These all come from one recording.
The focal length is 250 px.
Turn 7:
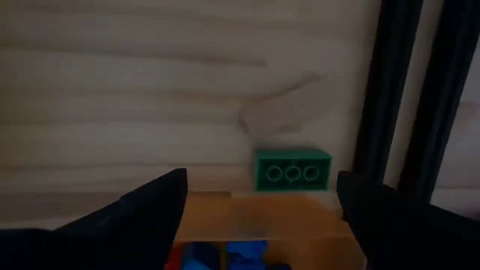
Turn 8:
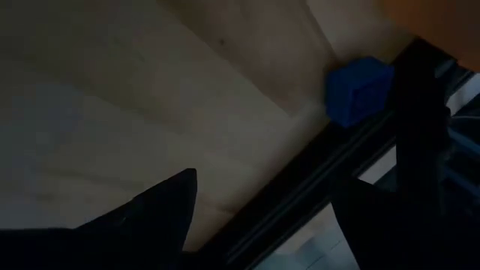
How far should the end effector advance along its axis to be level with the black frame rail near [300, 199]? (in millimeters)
73

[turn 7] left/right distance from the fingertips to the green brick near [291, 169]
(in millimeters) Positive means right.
+32

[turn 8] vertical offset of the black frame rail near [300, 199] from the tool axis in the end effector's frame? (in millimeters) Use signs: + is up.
-62

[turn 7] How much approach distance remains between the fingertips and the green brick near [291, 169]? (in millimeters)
93

